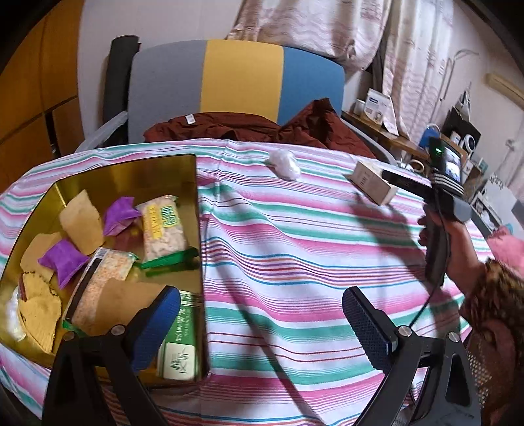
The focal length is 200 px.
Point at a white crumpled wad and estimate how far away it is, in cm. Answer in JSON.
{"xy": [285, 164], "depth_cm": 32.9}
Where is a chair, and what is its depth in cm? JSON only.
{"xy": [242, 75], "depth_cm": 72.1}
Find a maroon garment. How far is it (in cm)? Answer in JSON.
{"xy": [262, 126], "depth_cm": 83.1}
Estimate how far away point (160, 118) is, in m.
0.75
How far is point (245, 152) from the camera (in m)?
0.40
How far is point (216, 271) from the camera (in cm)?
18.9
